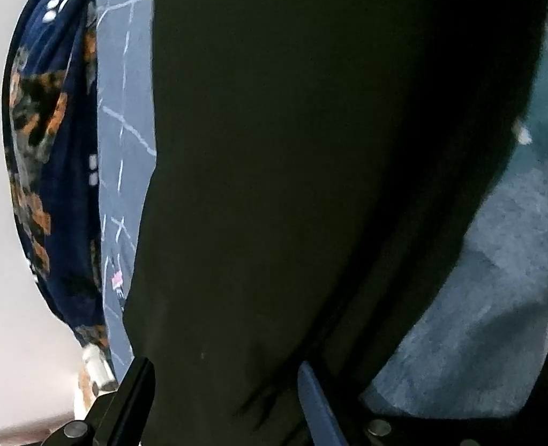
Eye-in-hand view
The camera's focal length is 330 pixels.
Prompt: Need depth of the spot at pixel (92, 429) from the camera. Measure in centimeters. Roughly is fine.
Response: approx. 6 centimeters

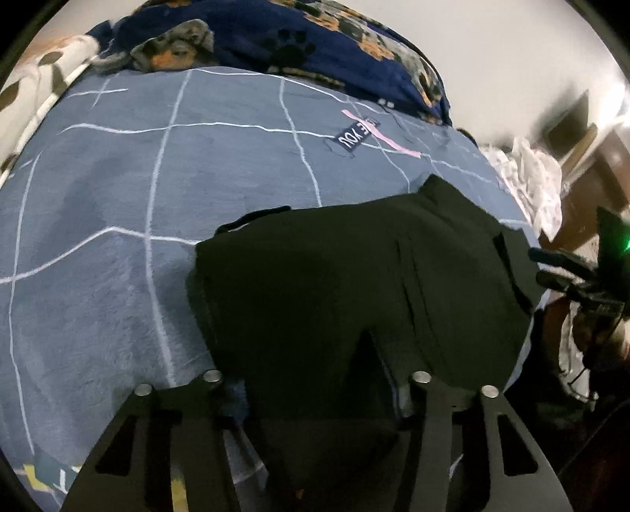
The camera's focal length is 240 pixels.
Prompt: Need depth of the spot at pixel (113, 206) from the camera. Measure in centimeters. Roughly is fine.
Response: approx. 10 centimeters

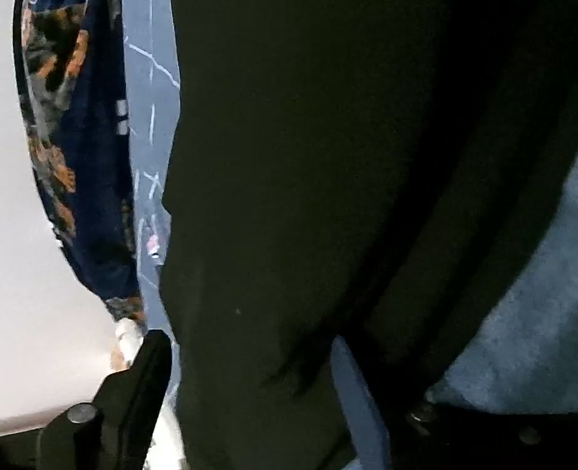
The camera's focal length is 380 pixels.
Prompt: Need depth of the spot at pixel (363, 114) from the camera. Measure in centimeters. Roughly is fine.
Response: approx. 8 centimeters

